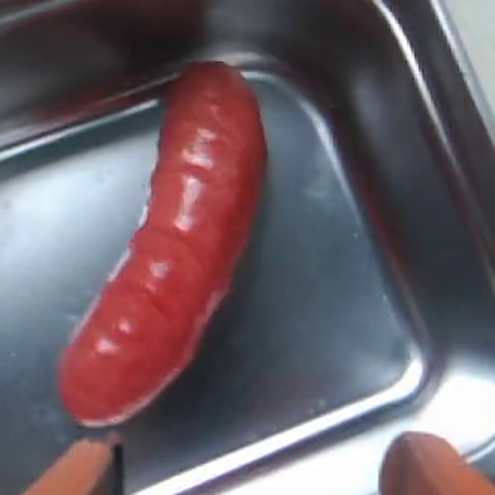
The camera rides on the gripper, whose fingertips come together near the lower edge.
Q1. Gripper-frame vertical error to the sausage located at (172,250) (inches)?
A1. You'd move 0.9 in up.

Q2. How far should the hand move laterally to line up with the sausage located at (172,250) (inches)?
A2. Probably 0.8 in to the left.

